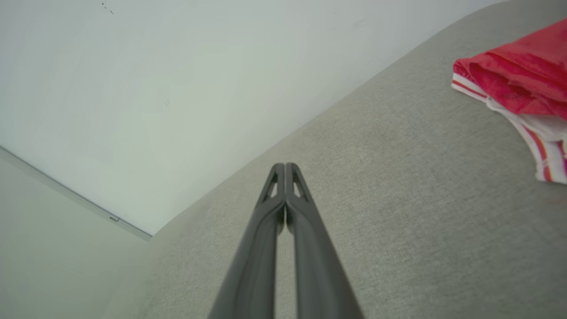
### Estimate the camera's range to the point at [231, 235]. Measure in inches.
The depth is 13.5 in.

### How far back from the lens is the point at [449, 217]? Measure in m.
The camera is 0.163 m from the point at [449, 217].

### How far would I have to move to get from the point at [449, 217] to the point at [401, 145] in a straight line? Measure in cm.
About 9.5 cm, straight-line.

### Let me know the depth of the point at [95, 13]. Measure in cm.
I'd estimate 53.7 cm.

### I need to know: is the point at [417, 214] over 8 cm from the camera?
yes

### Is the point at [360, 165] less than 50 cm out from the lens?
yes

